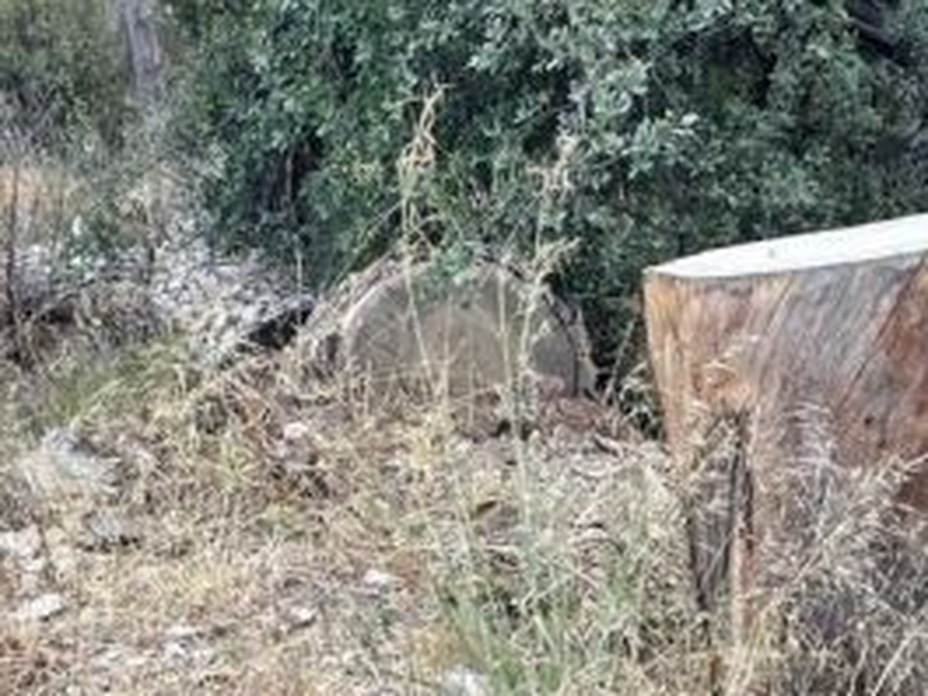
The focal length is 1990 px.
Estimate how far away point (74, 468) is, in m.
4.594
